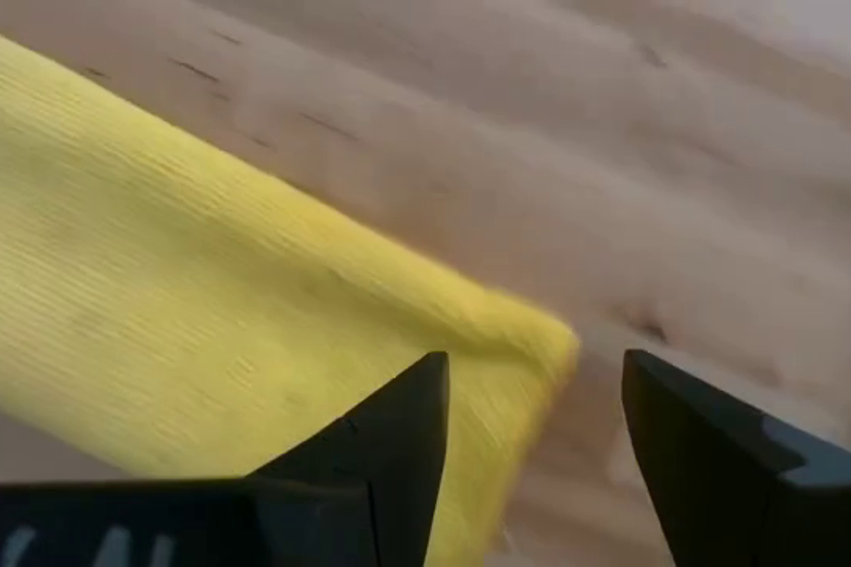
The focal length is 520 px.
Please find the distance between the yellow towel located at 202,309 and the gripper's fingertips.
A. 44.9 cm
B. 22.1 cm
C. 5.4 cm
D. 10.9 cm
D
